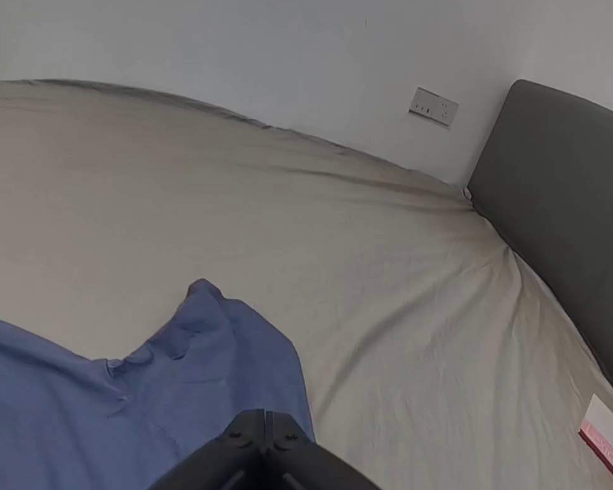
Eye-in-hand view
The camera sees the point at (466, 180) at a depth of 54.6 inches.
Looking through the camera, the point at (377, 168) is about 45.4 inches away.
From the viewpoint of this photo, the point at (177, 372) is 12.4 inches away.
Seen from the camera, the point at (33, 194) lies further off than the point at (175, 461) by about 9.0 inches.
Looking through the camera, the point at (258, 400) is about 12.7 inches away.
From the lens, the point at (450, 11) is about 40.9 inches away.
The distance of the point at (258, 400) from the point at (175, 461) is about 4.0 inches.
The point at (33, 194) lies at a distance from the point at (450, 11) of about 52.7 inches.
